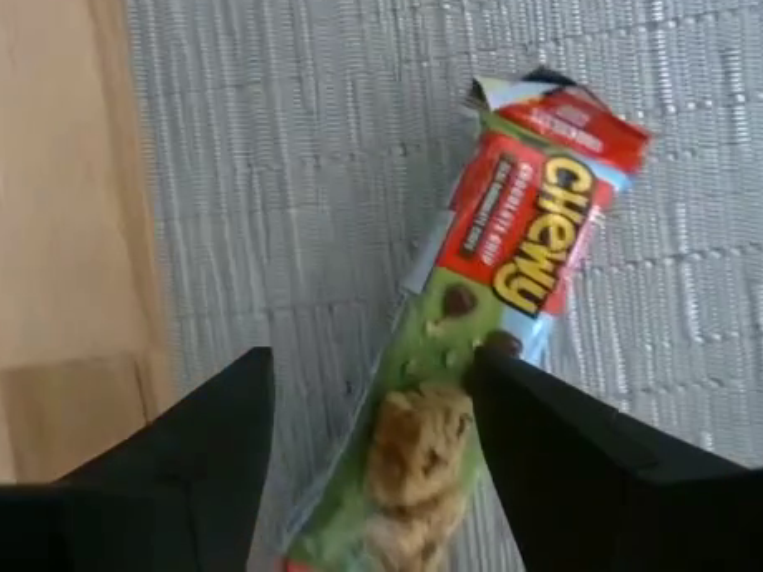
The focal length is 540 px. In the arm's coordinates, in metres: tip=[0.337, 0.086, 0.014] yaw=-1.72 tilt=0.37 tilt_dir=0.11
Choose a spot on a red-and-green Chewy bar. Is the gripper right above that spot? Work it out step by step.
Red-and-green Chewy bar: at (488, 314)
Going straight down, the gripper lands at: (370, 359)
Gap right in the image ≈ 0.025 m
Gap up in the image ≈ 0.011 m
Image right, in the arm's axes = (cos(yaw), sin(yaw)) = (cos(-1.72), sin(-1.72)) = (-0.149, -0.989)
Image up, in the arm's axes = (-sin(yaw), cos(yaw)) = (0.989, -0.149)
Move = gap right * image right + gap up * image up = 0.025 * (-0.149, -0.989) + 0.011 * (0.989, -0.149) = (0.007, -0.026) m
Goal = tip + move = (0.337, 0.086) + (0.007, -0.026) = (0.344, 0.060) m
Length of the move = sqrt(0.007^2 + (-0.026)^2) = 0.027 m
Lined up (within 0.02 m)? 0.027 >= 0.02, so no
